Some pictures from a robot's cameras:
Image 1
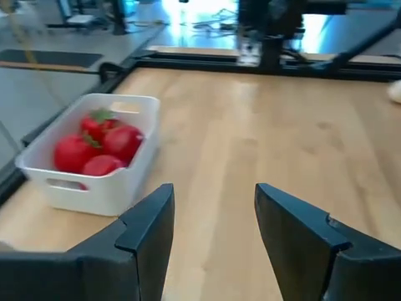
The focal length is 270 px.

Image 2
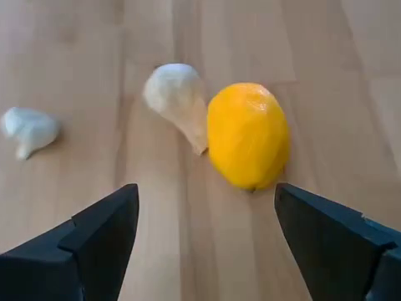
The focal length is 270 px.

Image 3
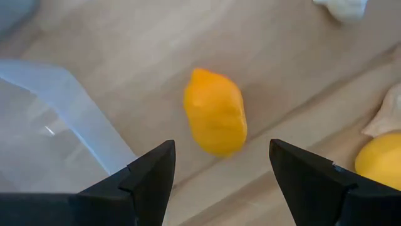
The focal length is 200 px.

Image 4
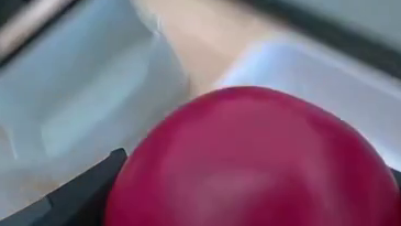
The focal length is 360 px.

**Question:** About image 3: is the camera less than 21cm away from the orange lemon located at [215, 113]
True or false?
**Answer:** True

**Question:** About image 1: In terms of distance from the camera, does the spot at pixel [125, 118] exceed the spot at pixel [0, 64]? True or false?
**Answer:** False

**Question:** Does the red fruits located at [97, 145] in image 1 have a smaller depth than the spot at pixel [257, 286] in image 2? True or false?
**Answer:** False

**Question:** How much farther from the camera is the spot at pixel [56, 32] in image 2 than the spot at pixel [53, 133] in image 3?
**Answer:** 5.7cm

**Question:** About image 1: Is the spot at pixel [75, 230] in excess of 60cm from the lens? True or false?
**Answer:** False

